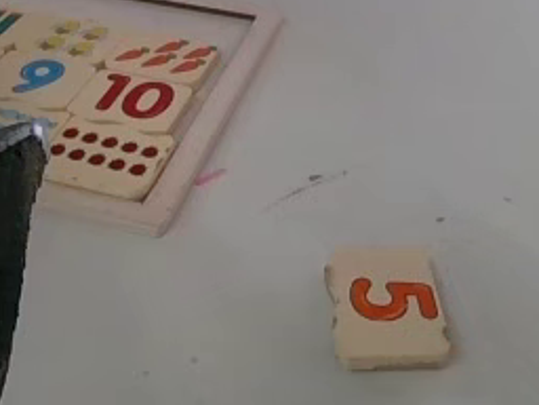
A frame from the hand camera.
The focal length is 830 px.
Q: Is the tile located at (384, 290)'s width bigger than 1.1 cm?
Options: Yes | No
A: Yes
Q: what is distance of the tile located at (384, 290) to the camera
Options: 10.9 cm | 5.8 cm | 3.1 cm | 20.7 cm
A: 20.7 cm
